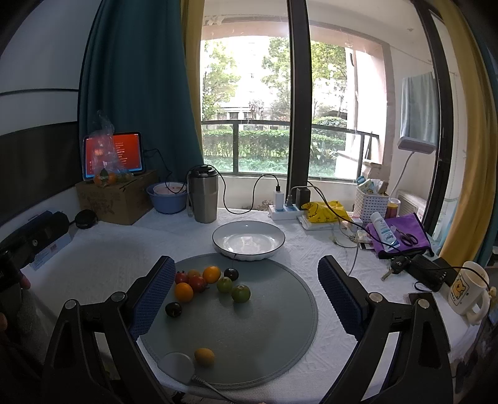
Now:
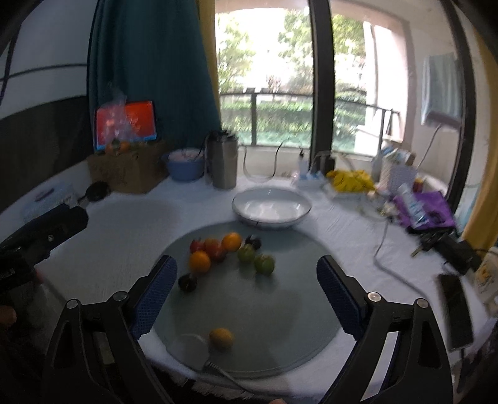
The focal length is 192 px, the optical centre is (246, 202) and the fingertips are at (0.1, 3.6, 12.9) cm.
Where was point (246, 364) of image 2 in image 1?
[227, 378]
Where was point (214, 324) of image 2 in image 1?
[198, 345]
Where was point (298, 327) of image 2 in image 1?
[272, 346]
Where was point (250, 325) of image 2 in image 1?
[229, 345]
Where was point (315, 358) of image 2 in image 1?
[287, 373]
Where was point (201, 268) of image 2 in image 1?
[185, 298]
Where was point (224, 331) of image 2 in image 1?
[207, 351]
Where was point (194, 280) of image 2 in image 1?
[179, 308]
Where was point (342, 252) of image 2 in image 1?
[314, 281]
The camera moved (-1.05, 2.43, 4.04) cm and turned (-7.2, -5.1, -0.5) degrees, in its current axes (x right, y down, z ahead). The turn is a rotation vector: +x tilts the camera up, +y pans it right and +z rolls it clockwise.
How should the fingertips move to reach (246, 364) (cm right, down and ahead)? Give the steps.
Same point in image 1: (227, 378)
Lens distortion: too large to triangulate
Estimated depth ≈ 15.5 cm
Right of the camera ≈ 0.0 cm
Down from the camera ≈ 17.9 cm
From the fingertips = (right, down, depth) - fingertips = (0.0, 17.9, 15.5) - (0.1, 3.6, 12.9) = (-0.1, 14.3, 2.6) cm
Between the fingers? no
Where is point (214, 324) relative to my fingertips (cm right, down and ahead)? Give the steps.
Same point in image 1: (198, 345)
Lens distortion: too large to triangulate
Estimated depth ≈ 20.4 cm
Right of the camera ≈ -4.0 cm
Down from the camera ≈ 15.4 cm
From the fingertips = (right, down, depth) - fingertips = (-4.0, 15.4, 20.4) - (0.1, 3.6, 12.9) = (-4.1, 11.8, 7.5) cm
Between the fingers? no
